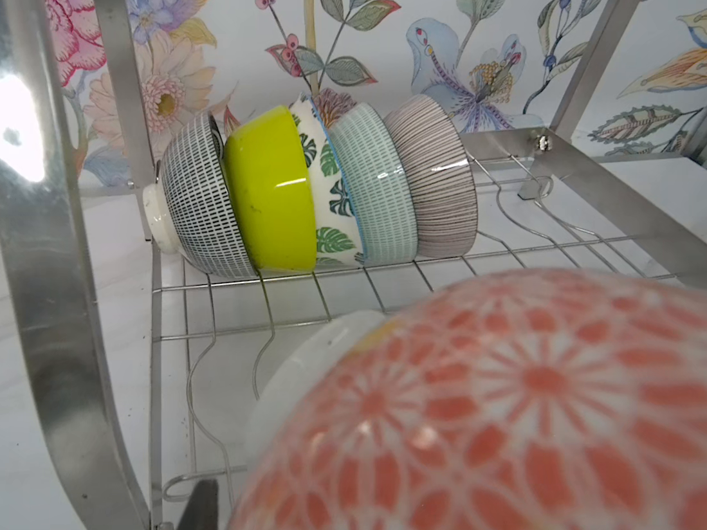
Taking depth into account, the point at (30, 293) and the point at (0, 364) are 237 millimeters apart.
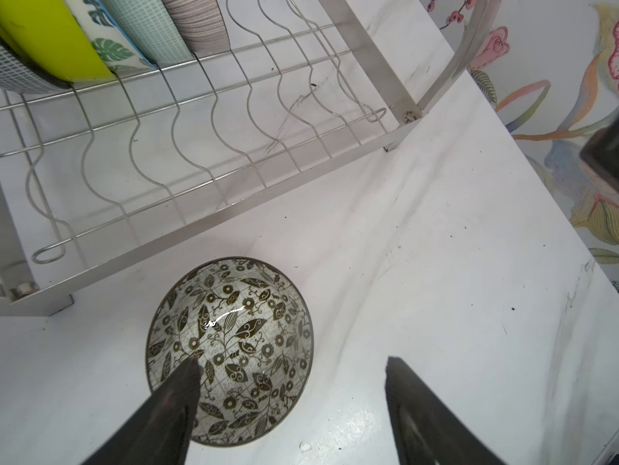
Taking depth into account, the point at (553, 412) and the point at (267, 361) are 320 millimeters apart.
